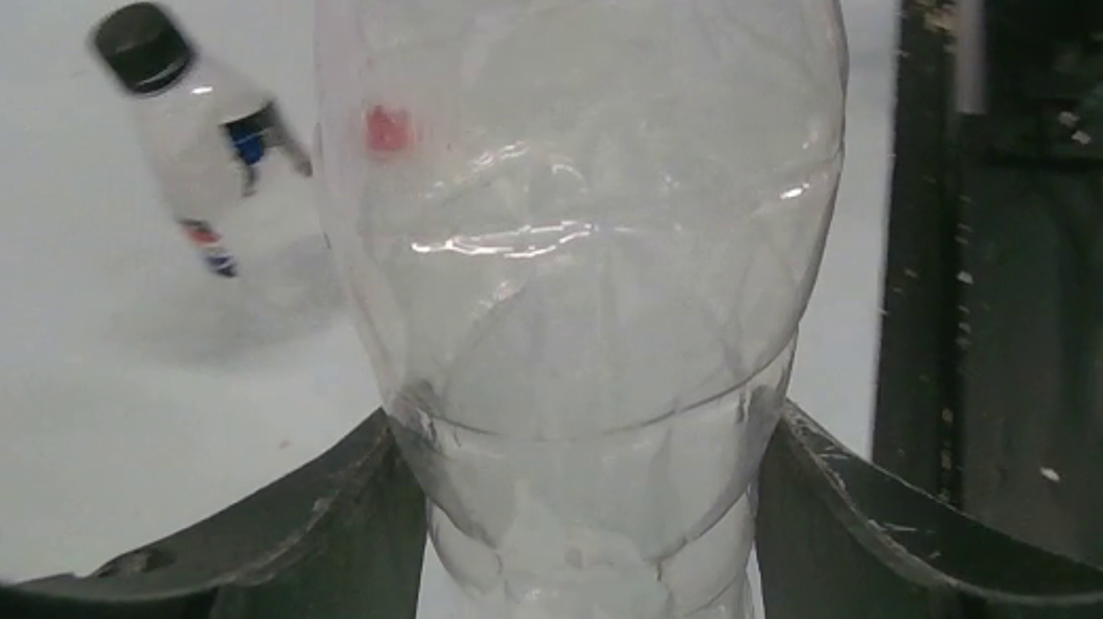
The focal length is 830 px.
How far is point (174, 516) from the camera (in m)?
0.354
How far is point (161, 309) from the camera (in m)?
0.420
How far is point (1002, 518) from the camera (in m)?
0.297
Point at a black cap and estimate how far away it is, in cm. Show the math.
Location: (144, 47)
Endpoints: (115, 10), (170, 83)
Apparent size = sqrt((170 - 115)**2 + (83 - 10)**2) = 91 px
Real size ~ 3.1 cm
Distance = focal length * real size / apparent size = 830 * 3.1 / 91 = 28.3 cm
